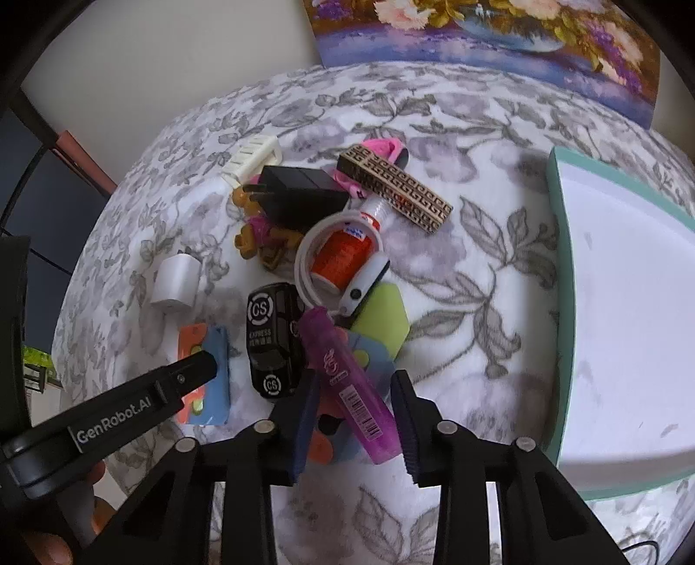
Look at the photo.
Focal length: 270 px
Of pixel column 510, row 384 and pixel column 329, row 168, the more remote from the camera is pixel column 329, row 168.
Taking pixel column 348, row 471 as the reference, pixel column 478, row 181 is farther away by 4 centimetres.
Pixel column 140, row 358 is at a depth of 20 centimetres.
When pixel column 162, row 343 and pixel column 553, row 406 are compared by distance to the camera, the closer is pixel column 553, row 406.
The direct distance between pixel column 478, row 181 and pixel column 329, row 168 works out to 13 centimetres.
